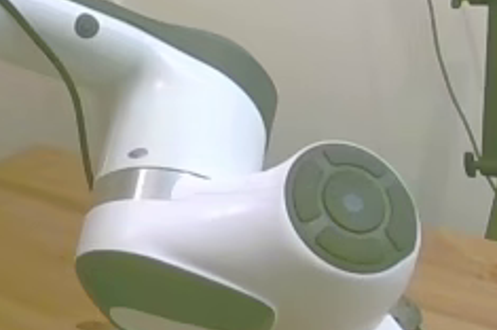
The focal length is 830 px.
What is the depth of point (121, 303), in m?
0.421
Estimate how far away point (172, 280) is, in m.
0.412
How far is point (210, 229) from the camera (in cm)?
41.0
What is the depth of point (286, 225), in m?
0.392
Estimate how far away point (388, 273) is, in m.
0.394
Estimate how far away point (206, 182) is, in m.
0.426
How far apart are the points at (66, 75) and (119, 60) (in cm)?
3.6
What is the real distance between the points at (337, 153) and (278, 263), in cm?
6.2
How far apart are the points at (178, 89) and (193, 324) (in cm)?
12.8
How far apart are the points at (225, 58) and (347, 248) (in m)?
0.142
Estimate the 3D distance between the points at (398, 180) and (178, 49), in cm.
14.5
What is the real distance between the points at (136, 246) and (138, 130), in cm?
7.1
